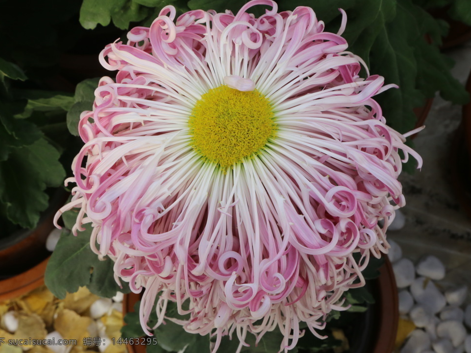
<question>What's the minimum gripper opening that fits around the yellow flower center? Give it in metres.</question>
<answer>0.032 metres.</answer>
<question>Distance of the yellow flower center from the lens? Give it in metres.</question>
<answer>0.263 metres.</answer>
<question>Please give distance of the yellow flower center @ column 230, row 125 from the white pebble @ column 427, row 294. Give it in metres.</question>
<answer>0.265 metres.</answer>
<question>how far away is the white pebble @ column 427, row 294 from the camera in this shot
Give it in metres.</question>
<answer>0.473 metres.</answer>
